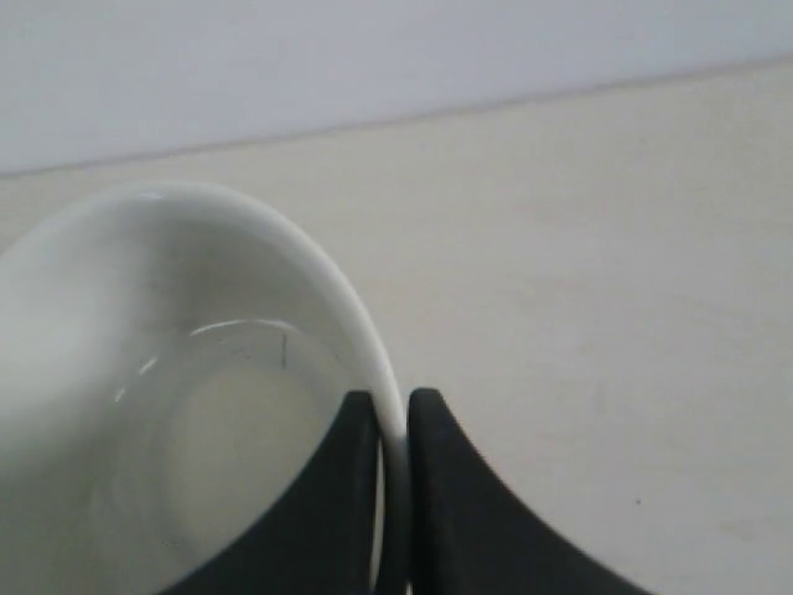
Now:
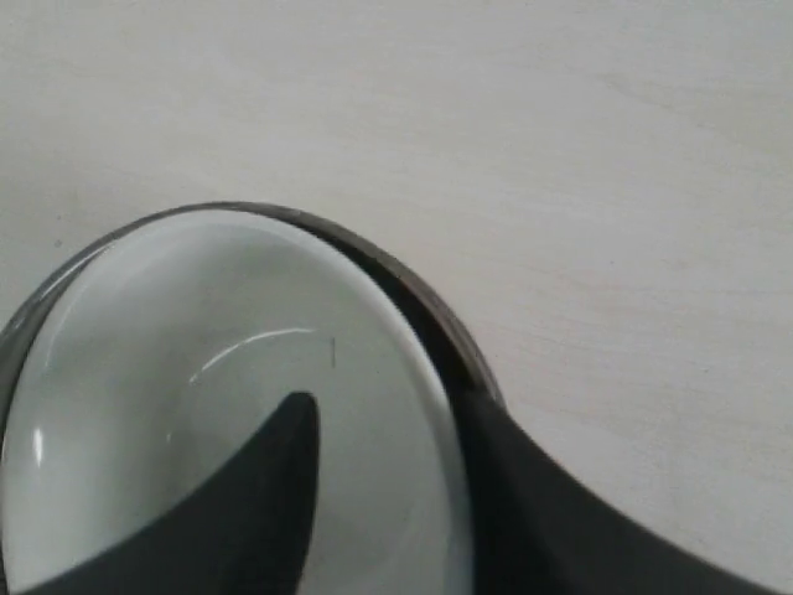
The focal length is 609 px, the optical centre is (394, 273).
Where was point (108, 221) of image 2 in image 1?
out of view
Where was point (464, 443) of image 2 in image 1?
on the gripper
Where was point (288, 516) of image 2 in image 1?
on the gripper
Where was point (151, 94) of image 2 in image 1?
out of view
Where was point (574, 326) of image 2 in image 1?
out of view
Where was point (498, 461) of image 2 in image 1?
on the gripper
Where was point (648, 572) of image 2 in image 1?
on the gripper
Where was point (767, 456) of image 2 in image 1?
out of view
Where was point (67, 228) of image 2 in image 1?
out of view
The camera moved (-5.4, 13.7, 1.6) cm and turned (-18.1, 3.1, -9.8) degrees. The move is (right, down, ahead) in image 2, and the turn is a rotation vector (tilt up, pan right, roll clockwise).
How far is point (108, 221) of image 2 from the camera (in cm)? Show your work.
In image 1: out of view, so can't triangulate
Depth by eye: about 26.6 cm
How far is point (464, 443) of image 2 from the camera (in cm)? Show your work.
In image 1: it moves with the camera, so can't triangulate
Depth by eye: about 11.2 cm
